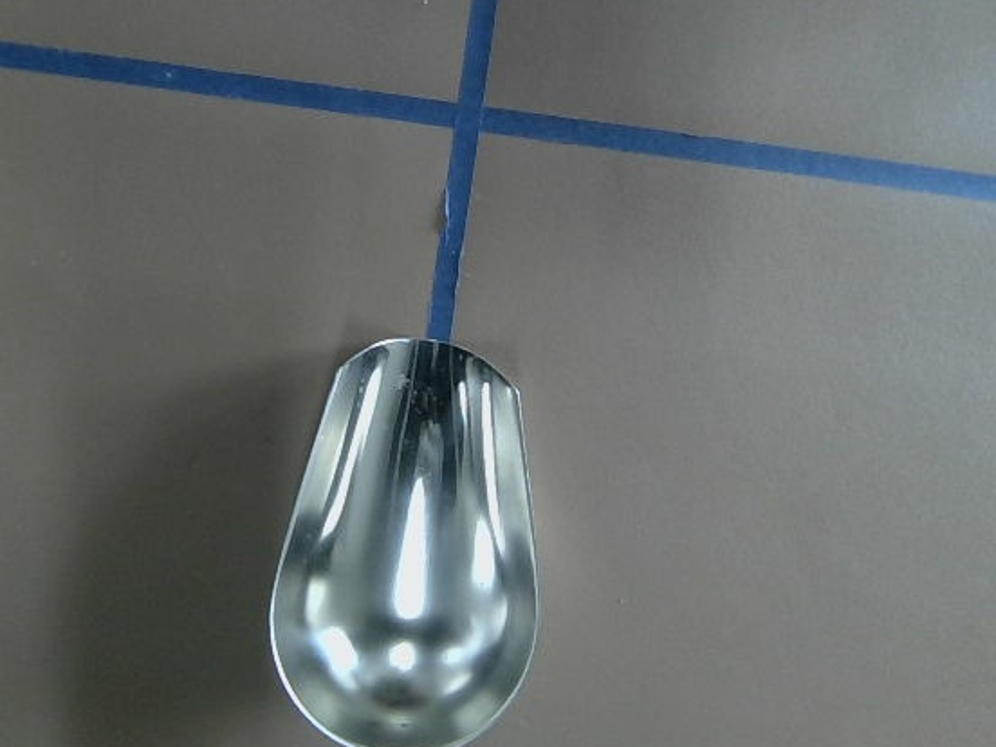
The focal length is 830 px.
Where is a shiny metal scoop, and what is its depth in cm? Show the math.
Location: (405, 607)
Endpoints: (284, 546), (533, 546)
Apparent size = 533 - 284 = 249 px
True size: about 9.4 cm
Distance = focal length * true size / apparent size = 830 * 9.4 / 249 = 31.3 cm
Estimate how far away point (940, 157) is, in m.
0.333
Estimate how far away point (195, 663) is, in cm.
34.3
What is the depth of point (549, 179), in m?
0.332
